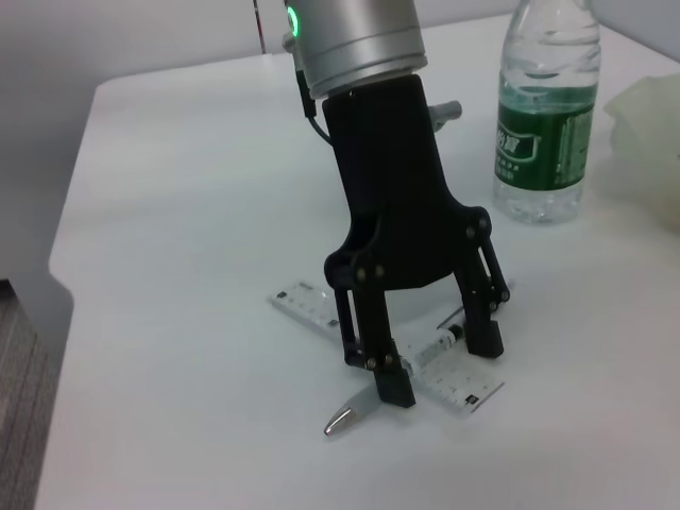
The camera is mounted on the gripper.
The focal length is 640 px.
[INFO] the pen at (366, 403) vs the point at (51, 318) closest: the pen at (366, 403)
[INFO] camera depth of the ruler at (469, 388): 0.329m
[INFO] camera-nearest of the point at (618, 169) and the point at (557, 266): the point at (557, 266)
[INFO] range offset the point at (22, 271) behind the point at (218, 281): 0.489m
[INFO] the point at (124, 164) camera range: 0.587m
